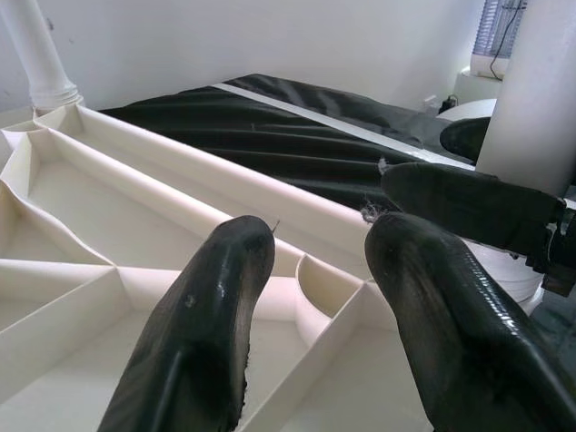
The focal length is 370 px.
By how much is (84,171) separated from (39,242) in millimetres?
118

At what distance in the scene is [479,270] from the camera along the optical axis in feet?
0.214

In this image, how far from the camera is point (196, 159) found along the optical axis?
322mm

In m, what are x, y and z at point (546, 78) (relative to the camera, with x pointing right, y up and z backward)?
(0.112, 0.060, -0.157)

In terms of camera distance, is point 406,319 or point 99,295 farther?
point 99,295

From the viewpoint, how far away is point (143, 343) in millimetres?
62

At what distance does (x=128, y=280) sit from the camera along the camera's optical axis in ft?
0.673

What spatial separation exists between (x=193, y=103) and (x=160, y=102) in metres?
0.047

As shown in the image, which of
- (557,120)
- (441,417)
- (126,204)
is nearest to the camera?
(441,417)

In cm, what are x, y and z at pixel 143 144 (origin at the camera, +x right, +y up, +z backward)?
(-14.3, 7.0, -36.2)

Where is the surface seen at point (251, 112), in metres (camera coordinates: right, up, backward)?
(-0.052, 0.146, -0.518)

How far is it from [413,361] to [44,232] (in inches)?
10.67

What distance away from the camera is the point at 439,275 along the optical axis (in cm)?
6.5

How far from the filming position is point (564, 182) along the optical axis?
0.556ft

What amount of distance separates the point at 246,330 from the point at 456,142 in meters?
0.206

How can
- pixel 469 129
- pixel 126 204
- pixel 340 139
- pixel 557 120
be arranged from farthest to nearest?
1. pixel 340 139
2. pixel 126 204
3. pixel 469 129
4. pixel 557 120

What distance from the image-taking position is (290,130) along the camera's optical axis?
1.541 ft

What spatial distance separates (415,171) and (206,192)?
183mm

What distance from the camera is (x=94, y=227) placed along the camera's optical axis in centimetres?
27.1

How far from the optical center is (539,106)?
162 mm

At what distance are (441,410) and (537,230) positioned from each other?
12.8 cm

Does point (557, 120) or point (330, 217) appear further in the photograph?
point (330, 217)

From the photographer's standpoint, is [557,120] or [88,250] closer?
[557,120]
